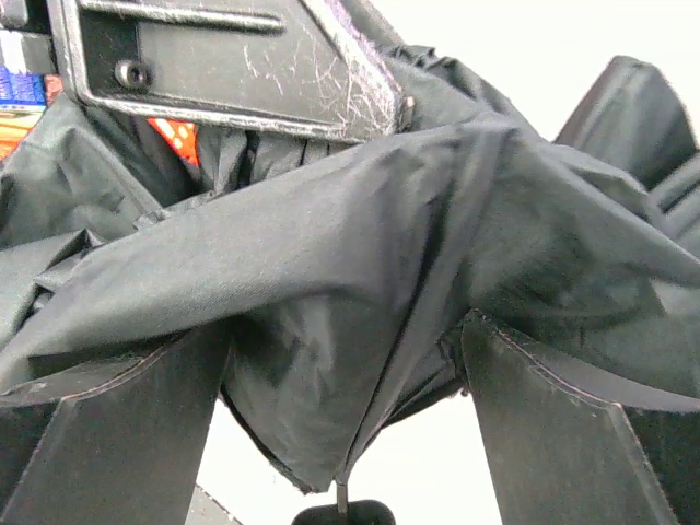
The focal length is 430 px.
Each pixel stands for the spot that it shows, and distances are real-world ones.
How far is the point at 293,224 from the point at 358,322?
0.029m

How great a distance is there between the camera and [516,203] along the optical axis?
0.100 m

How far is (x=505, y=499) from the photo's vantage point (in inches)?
4.25

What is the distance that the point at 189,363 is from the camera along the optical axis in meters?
0.114

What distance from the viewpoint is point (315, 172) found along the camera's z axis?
8.9 centimetres

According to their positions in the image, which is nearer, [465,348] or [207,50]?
[207,50]

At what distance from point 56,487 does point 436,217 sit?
0.084 m

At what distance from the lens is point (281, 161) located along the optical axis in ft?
0.368

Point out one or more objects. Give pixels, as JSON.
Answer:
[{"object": "handle", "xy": [341, 513]}]

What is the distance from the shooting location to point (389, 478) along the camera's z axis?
40.4 cm

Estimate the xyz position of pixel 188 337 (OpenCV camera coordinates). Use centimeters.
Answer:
(-4.3, 2.0, 11.3)

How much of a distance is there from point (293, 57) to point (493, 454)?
0.113m

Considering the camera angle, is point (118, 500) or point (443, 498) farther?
point (443, 498)

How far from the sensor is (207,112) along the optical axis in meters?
0.105

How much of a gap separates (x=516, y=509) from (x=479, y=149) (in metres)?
0.084

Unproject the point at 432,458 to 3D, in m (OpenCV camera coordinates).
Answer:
(0.077, 0.188, 0.406)

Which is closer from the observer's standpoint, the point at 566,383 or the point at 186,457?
the point at 566,383

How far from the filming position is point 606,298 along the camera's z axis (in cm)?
10.5
